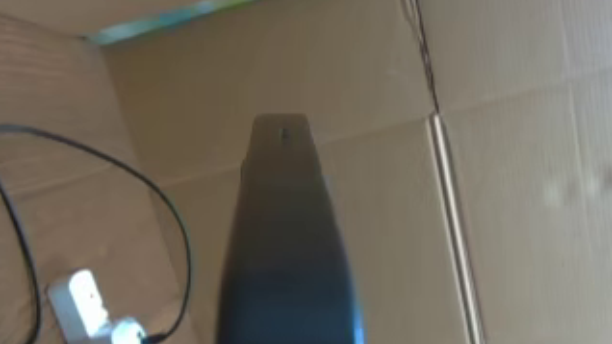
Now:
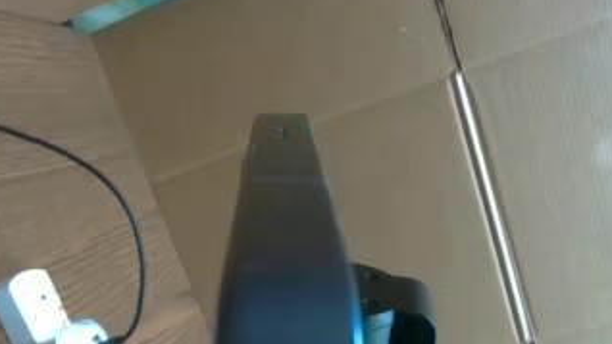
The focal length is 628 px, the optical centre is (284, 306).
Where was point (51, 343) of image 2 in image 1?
[105, 337]
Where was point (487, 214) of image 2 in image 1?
[452, 238]
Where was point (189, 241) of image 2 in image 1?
[181, 246]
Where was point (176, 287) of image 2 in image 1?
[169, 288]
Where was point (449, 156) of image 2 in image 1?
[423, 186]
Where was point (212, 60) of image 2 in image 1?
[218, 83]
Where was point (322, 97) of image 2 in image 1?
[316, 125]
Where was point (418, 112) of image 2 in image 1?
[400, 146]
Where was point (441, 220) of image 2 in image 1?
[412, 241]
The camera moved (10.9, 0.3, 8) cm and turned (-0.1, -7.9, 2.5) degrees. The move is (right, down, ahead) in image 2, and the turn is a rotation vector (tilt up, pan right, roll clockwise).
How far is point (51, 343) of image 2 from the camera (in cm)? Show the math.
Same point in image 1: (105, 337)
Lens distortion: small
With the camera's turn undone = (105, 337) rotated by (0.1, 7.9, -2.5) degrees = (197, 341)
Disparity in x = 197 - 51 = 146 px
Pixels from centre = 197 - 284 = -87 px
Depth = (focal length * move right - pixels from centre * move ahead) / disparity = (628 * 10.9 - (-87) * 8) / 146 = (6845.2 - (-696)) / 146 = 7541.2 / 146 = 51.7 cm
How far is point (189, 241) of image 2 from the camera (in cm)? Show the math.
Same point in image 1: (181, 246)
Lens distortion: small
With the camera's turn undone = (181, 246) rotated by (0.1, 7.9, -2.5) degrees = (266, 248)
Disparity in x = 266 - 189 = 77 px
Pixels from centre = 266 - 284 = -18 px
Depth = (focal length * move right - pixels from centre * move ahead) / disparity = (628 * 10.9 - (-18) * 8) / 77 = (6845.2 - (-144)) / 77 = 6989.2 / 77 = 90.8 cm
